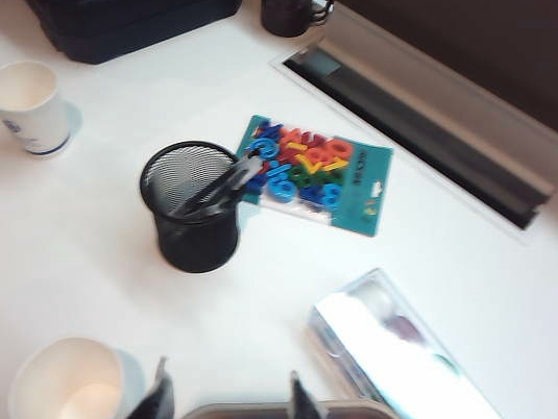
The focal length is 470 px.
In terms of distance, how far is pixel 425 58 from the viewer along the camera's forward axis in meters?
0.60

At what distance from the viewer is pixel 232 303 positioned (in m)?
0.45

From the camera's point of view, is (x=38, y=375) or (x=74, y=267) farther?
(x=74, y=267)

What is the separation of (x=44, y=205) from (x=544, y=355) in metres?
0.51

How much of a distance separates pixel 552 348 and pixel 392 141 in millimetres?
280

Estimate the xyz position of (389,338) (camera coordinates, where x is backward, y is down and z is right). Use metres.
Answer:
(-0.408, 0.110, 0.094)

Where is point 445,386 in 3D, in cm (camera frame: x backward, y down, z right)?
(-39.0, 14.3, 13.5)

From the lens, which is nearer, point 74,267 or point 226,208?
point 226,208

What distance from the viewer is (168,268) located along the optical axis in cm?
46.6

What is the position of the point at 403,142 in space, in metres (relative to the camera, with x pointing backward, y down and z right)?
(-0.591, -0.084, 0.154)

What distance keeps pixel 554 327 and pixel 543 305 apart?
0.02 m

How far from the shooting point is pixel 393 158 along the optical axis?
1.877ft

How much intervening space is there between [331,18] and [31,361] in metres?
0.56

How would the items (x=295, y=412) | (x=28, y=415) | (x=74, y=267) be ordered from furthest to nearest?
(x=74, y=267) > (x=28, y=415) > (x=295, y=412)

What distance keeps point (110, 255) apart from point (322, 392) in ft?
0.79

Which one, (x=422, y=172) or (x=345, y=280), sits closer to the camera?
(x=345, y=280)

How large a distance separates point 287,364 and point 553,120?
42.1 cm

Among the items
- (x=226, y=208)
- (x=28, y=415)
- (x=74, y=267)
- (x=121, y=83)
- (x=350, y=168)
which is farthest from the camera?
(x=121, y=83)

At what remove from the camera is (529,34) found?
0.52 m

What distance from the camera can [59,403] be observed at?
1.234 ft

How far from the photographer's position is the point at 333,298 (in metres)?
0.42

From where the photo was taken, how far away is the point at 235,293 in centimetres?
45.8

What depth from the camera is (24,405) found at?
1.056 ft
